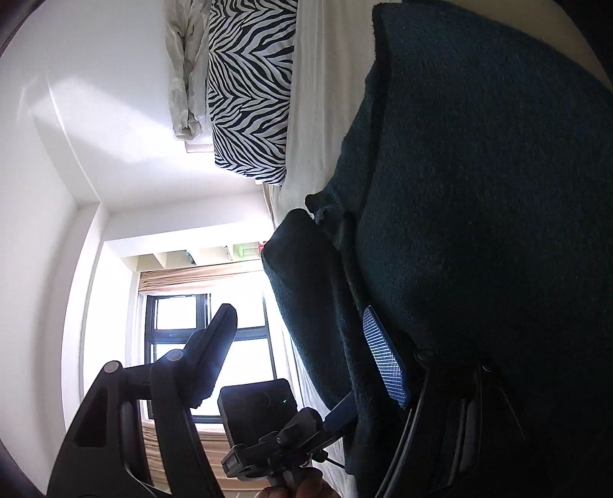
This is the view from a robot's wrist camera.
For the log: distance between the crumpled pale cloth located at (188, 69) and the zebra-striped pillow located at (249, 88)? Approx. 320 mm.
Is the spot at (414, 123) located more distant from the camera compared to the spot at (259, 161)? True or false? False.
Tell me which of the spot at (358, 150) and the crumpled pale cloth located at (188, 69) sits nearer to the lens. The spot at (358, 150).
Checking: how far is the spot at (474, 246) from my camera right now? Approx. 71 mm.
